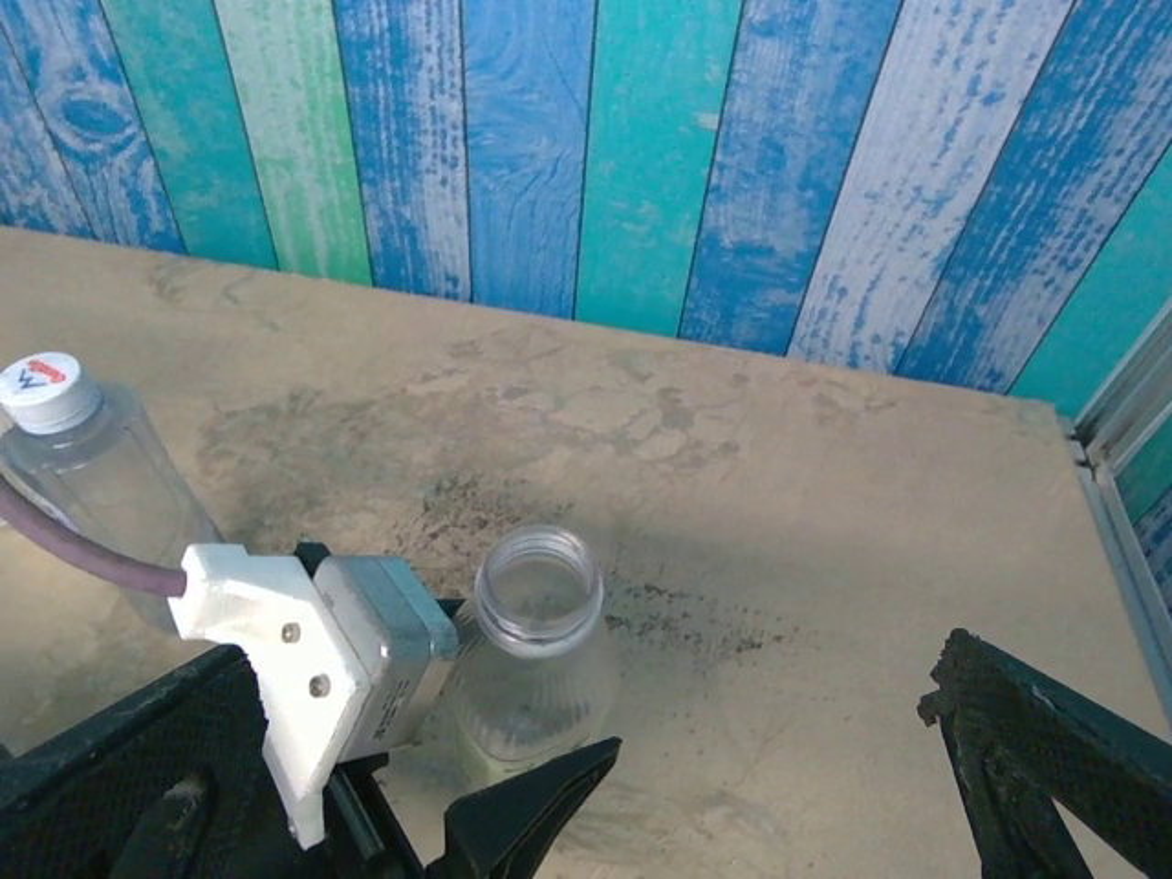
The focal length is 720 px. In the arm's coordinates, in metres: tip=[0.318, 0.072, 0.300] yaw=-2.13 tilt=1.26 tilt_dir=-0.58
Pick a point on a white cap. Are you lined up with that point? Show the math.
White cap: pixel (50, 394)
Where the gripper would land if it went straight down: below the picture
Error right in the picture ≈ -0.211 m
Error up in the picture ≈ 0.164 m
Picture right, in the arm's axes = (cos(yaw), sin(yaw)) = (cos(-2.13), sin(-2.13)) = (-0.531, -0.848)
Picture up, in the arm's axes = (-sin(yaw), cos(yaw)) = (0.848, -0.531)
Move = error right × picture right + error up × picture up = -0.211 × (-0.531, -0.848) + 0.164 × (0.848, -0.531) = (0.251, 0.092) m
New position = tip + move = (0.318, 0.072) + (0.251, 0.092) = (0.569, 0.164) m
Distance to move = √(0.251² + 0.092²) = 0.267 m
Lined up (within 0.02 m)? 0.267 ≥ 0.02, so no
